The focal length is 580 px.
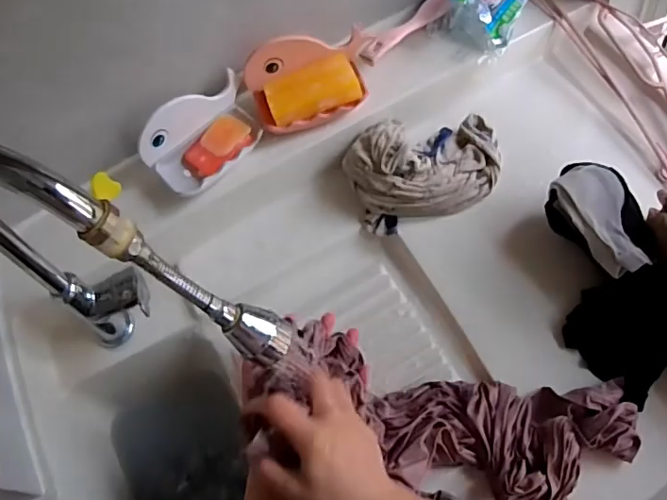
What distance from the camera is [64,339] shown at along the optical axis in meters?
0.68

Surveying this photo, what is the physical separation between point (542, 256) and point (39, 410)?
58.5cm

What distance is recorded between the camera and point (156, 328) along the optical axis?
26.16 inches

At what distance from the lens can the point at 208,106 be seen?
0.66 m

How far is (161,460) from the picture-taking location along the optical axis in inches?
27.10

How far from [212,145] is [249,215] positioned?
0.300 feet

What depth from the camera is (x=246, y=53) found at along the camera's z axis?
0.64 m

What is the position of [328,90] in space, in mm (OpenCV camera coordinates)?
(-5, -179, 638)

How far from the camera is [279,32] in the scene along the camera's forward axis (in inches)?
25.22

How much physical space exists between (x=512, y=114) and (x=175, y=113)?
1.328 feet

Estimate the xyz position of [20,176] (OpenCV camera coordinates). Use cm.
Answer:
(-20.2, -4.6, 33.6)

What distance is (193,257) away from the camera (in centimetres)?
67.3

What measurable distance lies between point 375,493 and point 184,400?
1.146 feet

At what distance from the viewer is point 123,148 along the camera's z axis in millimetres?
648

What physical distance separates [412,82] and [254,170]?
220 millimetres

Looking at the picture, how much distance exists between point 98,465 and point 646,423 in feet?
2.05

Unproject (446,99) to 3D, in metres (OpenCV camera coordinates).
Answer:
(0.138, -0.181, 0.682)

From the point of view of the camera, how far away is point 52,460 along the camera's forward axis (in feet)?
1.80
